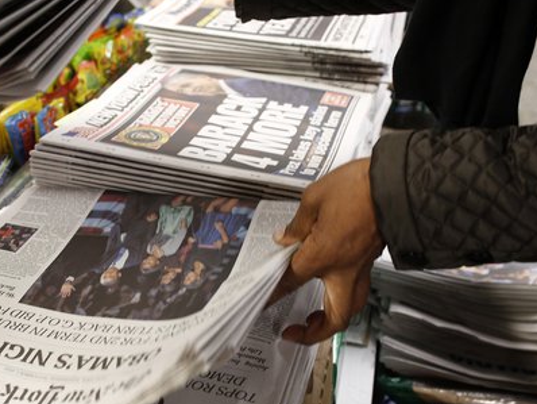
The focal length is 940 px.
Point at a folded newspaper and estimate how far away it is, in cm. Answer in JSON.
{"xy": [209, 134], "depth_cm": 84.1}
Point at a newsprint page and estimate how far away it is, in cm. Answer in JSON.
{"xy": [65, 324], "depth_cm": 66.9}
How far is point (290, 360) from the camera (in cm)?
68.2
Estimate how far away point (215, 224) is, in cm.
74.5
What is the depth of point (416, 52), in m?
0.769
